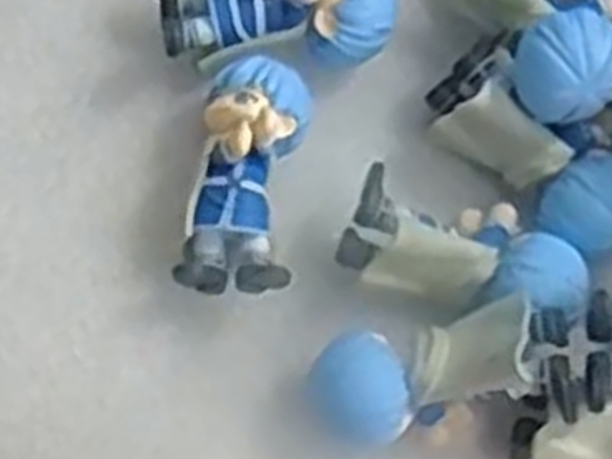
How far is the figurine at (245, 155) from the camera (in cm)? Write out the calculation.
Edge pixels: (249, 55), (222, 293)
Real size ≈ 6.2 cm
Size in the image = √((249 − 222)² + (293 − 55)²) = 240 px
Focal length ≈ 1290 px
Distance = focal length × real size ÷ size in the image = 1290 × 6.2 ÷ 240 = 33.3 cm
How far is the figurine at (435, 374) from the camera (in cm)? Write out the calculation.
Edge pixels: (307, 391), (530, 339)
Real size ≈ 5.7 cm
Size in the image = √((530 − 307)² + (391 − 339)²) = 229 px
Distance = focal length × real size ÷ size in the image = 1290 × 5.7 ÷ 229 = 32.1 cm
